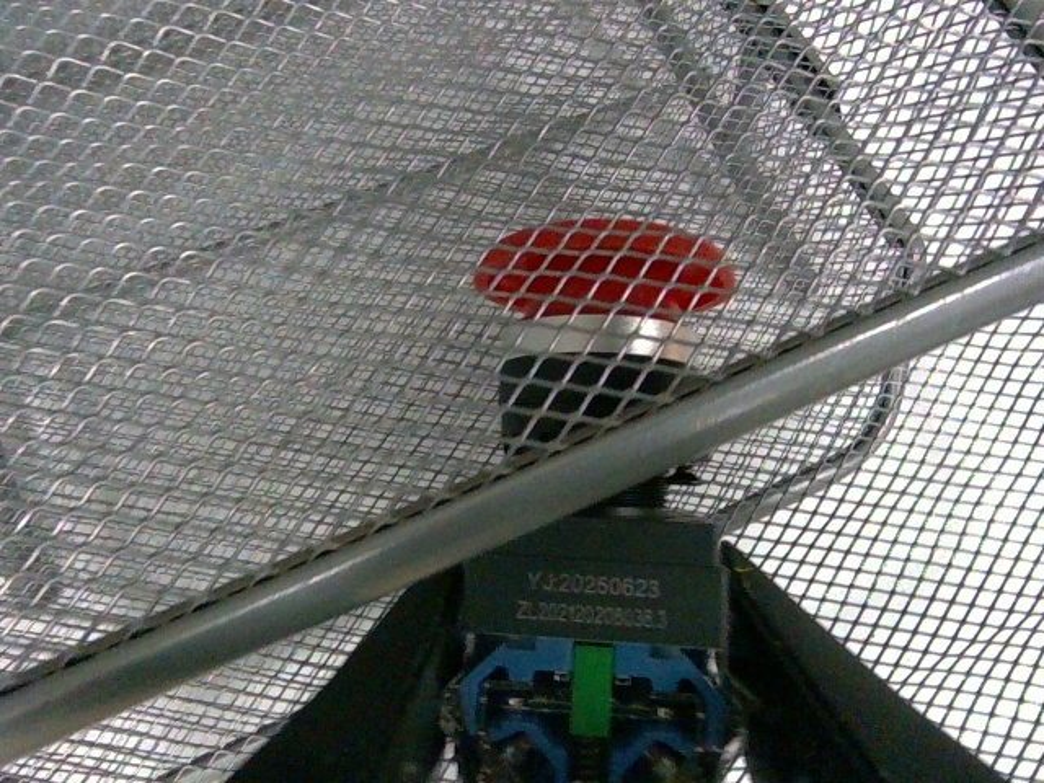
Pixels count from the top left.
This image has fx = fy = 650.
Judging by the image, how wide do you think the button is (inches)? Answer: about 0.5 in
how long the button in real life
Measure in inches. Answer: about 1.3 in
